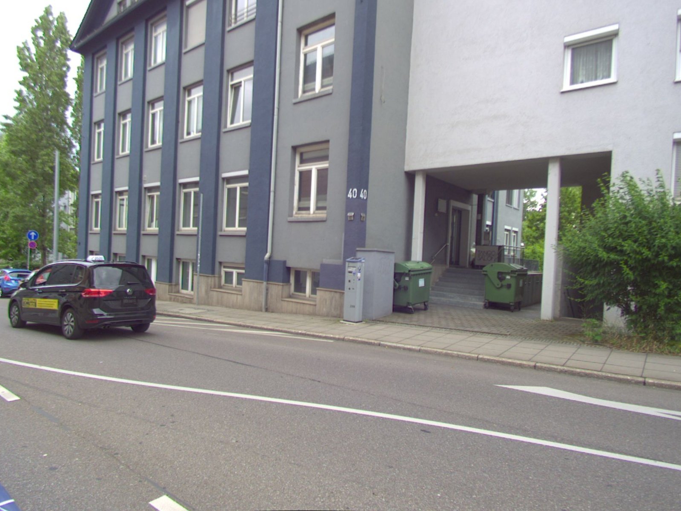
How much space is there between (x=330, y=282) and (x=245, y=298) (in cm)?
374

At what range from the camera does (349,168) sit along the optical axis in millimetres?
12008

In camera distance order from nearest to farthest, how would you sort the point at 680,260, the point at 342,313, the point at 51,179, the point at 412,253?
the point at 680,260
the point at 342,313
the point at 412,253
the point at 51,179

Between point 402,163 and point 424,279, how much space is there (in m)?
3.86

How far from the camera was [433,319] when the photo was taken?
1168cm

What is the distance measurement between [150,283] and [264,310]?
5.84 meters

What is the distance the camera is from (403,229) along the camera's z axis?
14.2 metres

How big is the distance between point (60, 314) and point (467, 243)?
50.3 feet

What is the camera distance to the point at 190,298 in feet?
54.5

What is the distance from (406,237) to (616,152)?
598 centimetres

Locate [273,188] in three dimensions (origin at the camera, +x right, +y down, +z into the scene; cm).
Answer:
(-222, -216, 1400)

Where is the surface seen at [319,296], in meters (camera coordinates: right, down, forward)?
(-0.64, 1.18, 12.53)

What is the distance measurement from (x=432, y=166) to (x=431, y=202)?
257cm

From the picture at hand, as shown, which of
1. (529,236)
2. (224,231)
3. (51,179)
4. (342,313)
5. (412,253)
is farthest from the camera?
(529,236)

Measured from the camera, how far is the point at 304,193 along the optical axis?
15.5 meters

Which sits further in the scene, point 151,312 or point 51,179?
point 51,179

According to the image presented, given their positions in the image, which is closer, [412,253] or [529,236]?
[412,253]

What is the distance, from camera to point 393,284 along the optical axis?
12.3 m

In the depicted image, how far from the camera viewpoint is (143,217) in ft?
63.8

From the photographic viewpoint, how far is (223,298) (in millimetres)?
15250

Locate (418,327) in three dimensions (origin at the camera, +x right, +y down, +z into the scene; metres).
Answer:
(1.87, 1.71, 10.53)

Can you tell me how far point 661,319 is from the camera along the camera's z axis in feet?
26.9

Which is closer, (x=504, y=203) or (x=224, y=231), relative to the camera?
(x=224, y=231)
